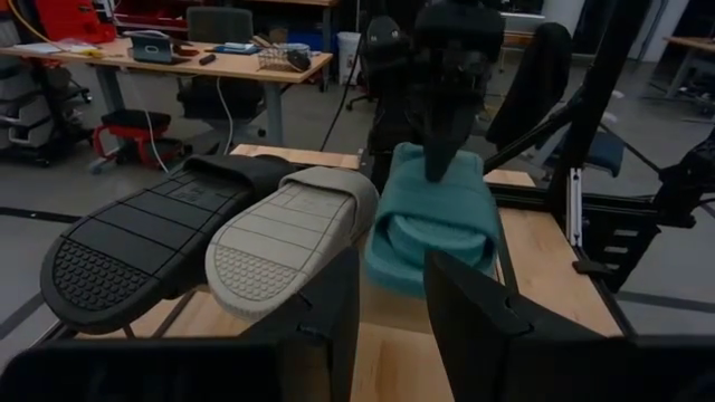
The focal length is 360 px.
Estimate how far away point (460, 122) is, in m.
0.301
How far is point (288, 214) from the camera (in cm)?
35.0
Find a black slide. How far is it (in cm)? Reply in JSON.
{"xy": [123, 262], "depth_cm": 27.7}
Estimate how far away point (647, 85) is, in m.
5.079
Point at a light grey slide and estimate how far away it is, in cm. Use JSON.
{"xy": [274, 246], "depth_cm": 30.8}
